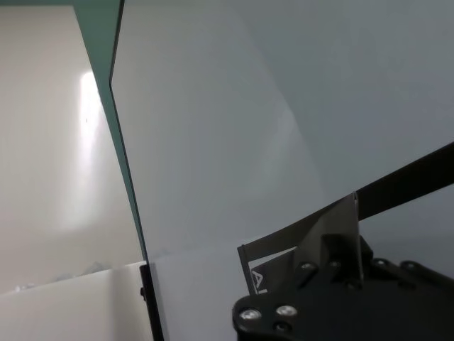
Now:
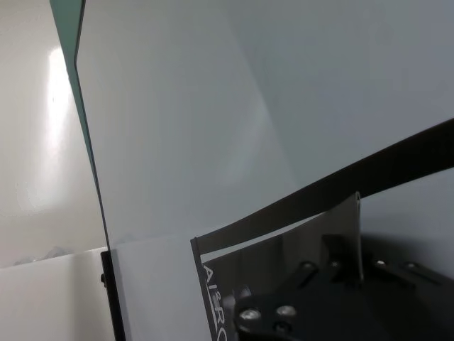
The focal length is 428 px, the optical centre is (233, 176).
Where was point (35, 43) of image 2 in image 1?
[66, 67]
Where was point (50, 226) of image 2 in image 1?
[87, 243]
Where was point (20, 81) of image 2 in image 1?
[54, 103]
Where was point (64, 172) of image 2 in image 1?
[98, 190]
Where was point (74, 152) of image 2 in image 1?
[107, 170]
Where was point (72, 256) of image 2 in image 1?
[110, 271]
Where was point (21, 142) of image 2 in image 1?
[57, 162]
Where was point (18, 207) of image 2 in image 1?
[56, 224]
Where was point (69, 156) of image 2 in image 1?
[103, 174]
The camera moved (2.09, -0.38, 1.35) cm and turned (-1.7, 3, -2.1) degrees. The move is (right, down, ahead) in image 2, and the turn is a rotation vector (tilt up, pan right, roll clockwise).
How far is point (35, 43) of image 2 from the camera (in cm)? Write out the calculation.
Same point in image 1: (66, 67)
Lens distortion: small
Without the rotation = (66, 67) rotated by (1.7, -3, 2.1) degrees = (43, 44)
Shift in x = 43 - 35 = 8 px, too small to triangulate
Estimated depth ≈ 144.6 cm
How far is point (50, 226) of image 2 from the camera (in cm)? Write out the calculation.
Same point in image 1: (87, 243)
Lens distortion: small
Without the rotation = (87, 243) rotated by (1.7, -3, 2.1) degrees = (60, 225)
Shift in x = 60 - 50 = 10 px
Pixels from centre = 60 - 233 = -173 px
Depth = (focal length × move right - pixels from centre × move ahead) / shift = (428 × 2.09 - (-173) × 1.35) / 10 = (894.52 - (-233.55)) / 10 = 1128.07 / 10 = 112.8 cm
